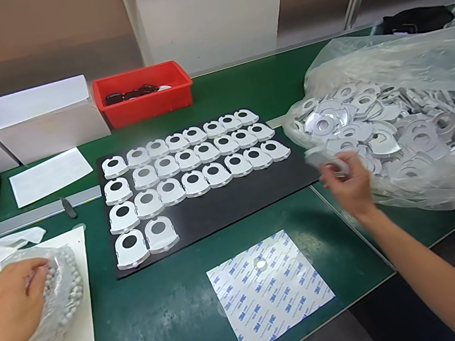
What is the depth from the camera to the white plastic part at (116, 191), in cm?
56.8
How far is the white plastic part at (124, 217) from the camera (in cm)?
51.6
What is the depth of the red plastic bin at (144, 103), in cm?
81.3
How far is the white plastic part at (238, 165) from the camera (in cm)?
60.3
